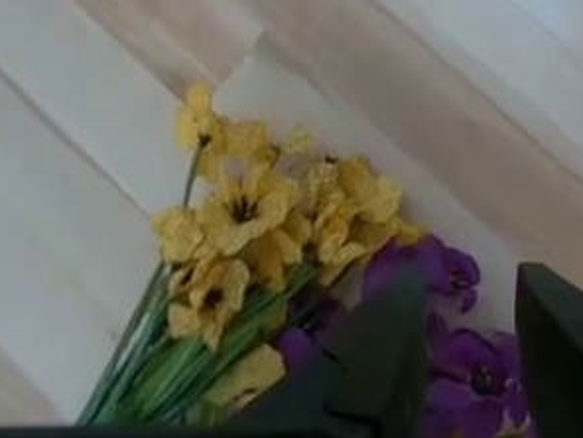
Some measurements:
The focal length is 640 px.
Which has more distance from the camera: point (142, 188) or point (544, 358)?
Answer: point (142, 188)
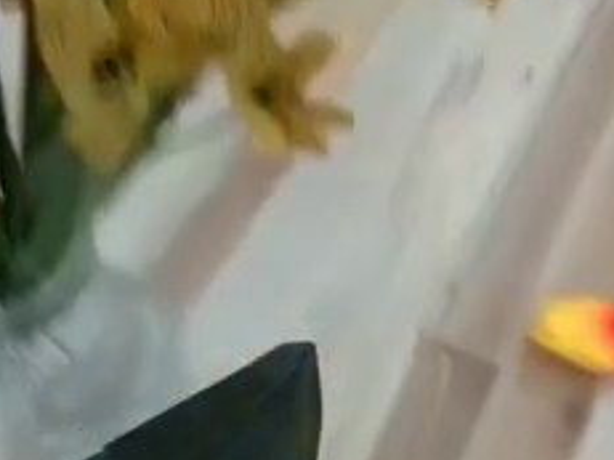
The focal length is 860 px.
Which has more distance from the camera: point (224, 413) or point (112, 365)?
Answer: point (112, 365)
